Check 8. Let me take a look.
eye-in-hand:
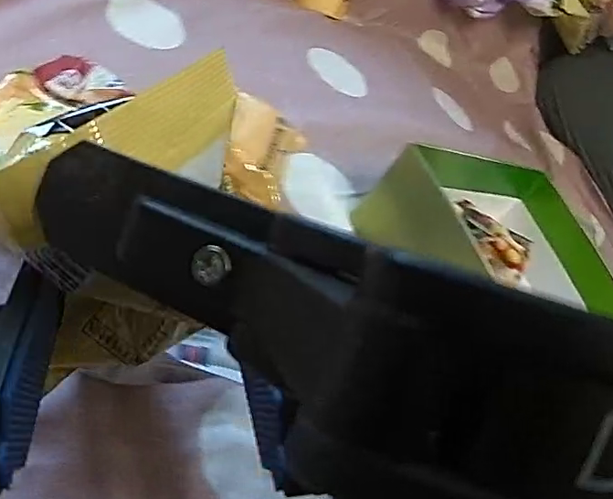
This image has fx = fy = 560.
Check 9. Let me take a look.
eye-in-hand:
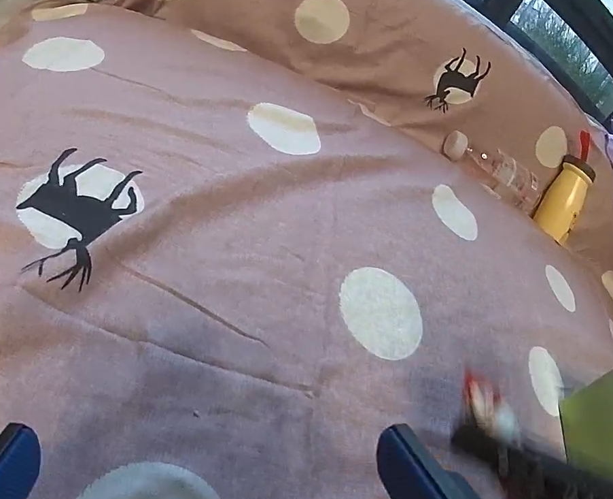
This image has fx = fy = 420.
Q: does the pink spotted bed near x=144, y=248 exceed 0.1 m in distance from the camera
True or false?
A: True
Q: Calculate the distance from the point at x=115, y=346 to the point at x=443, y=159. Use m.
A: 0.465
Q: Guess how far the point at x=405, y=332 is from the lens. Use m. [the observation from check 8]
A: 0.040
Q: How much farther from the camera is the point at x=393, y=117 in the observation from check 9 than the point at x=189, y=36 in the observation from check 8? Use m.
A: 0.137
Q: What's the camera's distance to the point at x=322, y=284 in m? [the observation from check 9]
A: 0.260
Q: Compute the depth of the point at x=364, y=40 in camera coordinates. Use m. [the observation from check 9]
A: 0.507
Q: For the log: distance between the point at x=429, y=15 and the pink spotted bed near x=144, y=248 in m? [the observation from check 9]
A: 0.509
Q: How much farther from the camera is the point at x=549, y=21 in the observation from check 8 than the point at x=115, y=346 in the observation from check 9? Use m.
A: 0.790
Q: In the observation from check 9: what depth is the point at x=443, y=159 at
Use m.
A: 0.515
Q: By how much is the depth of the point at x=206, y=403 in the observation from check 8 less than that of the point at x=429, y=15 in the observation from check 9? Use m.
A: 0.252
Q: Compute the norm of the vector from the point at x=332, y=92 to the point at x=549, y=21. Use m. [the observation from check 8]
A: 0.699
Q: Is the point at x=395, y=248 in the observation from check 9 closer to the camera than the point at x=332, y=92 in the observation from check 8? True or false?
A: True
